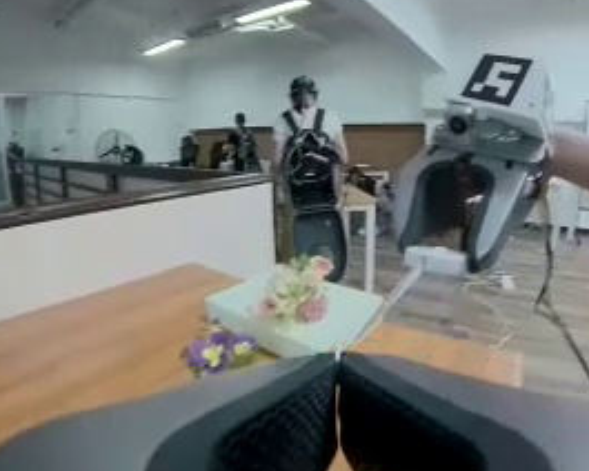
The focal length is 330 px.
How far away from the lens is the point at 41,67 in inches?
184.50

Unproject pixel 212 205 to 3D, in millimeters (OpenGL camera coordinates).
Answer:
(-302, 106, -1219)

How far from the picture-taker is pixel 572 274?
8.161 feet

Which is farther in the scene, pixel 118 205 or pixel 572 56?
pixel 572 56

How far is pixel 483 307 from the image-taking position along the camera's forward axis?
7.438ft

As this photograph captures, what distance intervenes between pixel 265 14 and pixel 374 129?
2380 mm

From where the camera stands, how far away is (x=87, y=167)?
2795 mm

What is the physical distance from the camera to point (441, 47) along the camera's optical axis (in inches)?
145.15

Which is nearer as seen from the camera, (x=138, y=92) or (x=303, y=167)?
(x=303, y=167)

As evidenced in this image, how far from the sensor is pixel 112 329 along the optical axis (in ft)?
2.443

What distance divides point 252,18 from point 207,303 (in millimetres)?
4667

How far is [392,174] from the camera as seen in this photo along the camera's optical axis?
4.966m

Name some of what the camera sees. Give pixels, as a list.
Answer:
- tape (407, 281)

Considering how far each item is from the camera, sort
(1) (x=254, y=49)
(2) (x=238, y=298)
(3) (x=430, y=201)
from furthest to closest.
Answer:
(1) (x=254, y=49) → (2) (x=238, y=298) → (3) (x=430, y=201)

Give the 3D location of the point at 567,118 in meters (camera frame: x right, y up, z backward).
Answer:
(3.602, 1.476, -3.380)

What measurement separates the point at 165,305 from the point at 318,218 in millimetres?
1209

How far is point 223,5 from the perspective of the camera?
462.2cm

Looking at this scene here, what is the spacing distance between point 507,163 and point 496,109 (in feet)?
0.149
